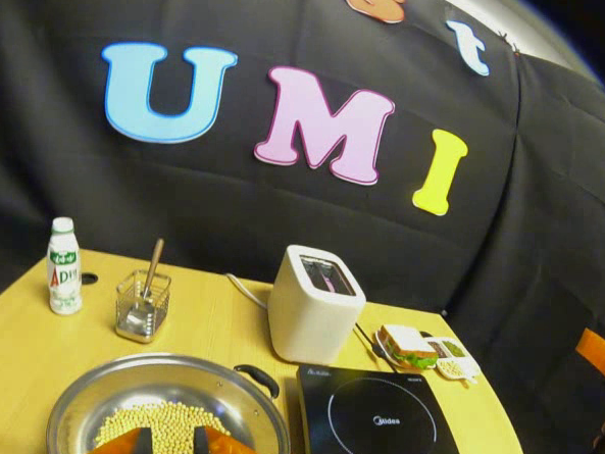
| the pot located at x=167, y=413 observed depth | 333 millimeters |
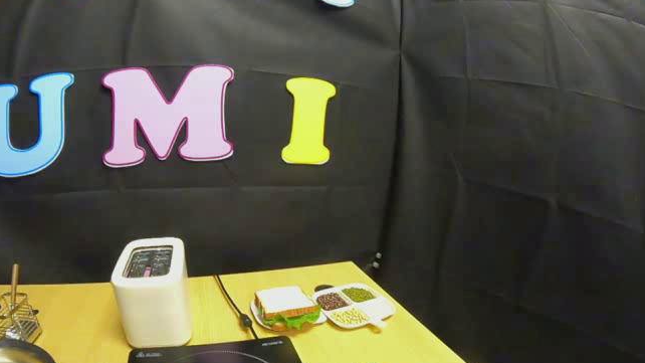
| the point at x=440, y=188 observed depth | 1009 millimeters |
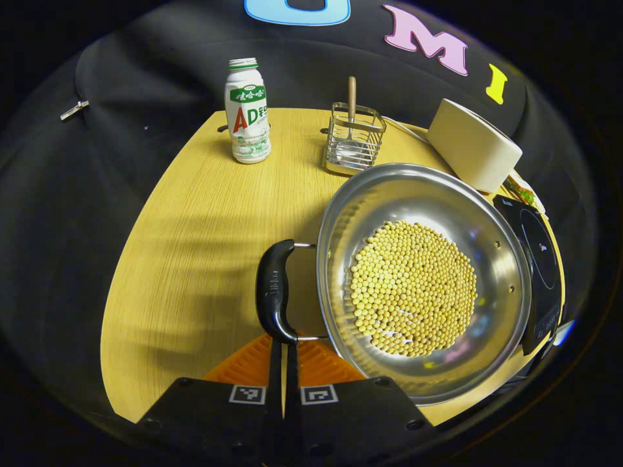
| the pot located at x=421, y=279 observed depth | 213 millimeters |
